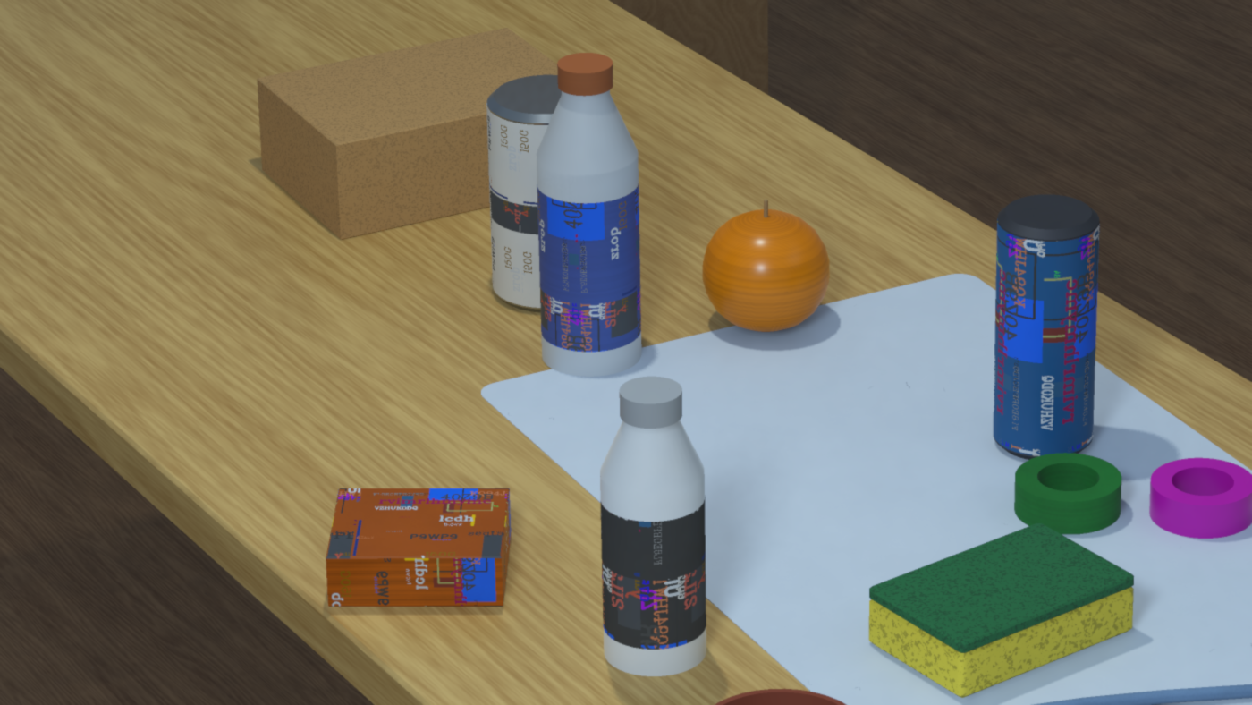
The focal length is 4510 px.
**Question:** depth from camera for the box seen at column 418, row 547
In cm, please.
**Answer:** 225 centimeters

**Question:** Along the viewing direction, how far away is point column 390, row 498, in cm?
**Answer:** 230 centimeters

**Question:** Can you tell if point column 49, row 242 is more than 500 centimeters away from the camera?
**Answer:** No

